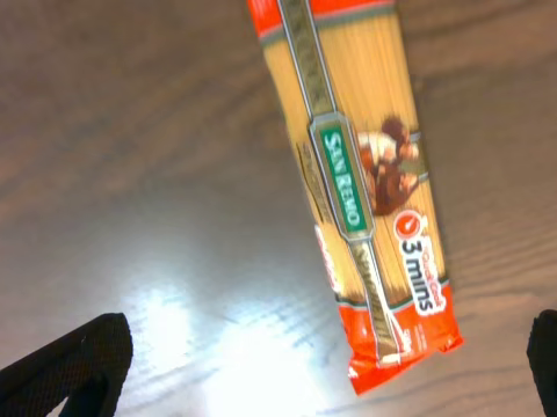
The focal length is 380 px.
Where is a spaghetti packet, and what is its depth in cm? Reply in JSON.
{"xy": [330, 39], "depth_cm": 21.4}
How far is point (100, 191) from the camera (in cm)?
24.6
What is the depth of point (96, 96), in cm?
23.3
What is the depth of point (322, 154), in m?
0.226
